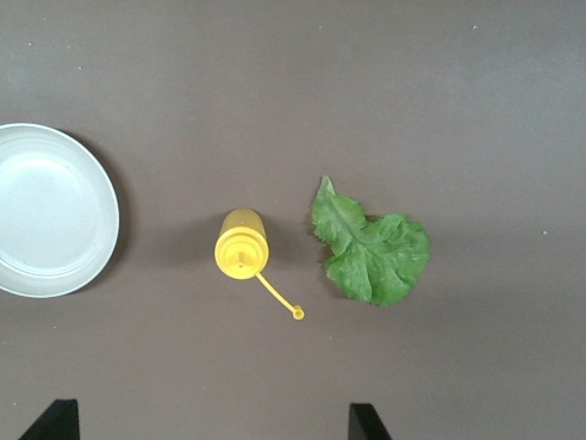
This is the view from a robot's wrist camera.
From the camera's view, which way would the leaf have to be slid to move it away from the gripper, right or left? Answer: right
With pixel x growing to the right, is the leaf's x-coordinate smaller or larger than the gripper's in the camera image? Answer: larger
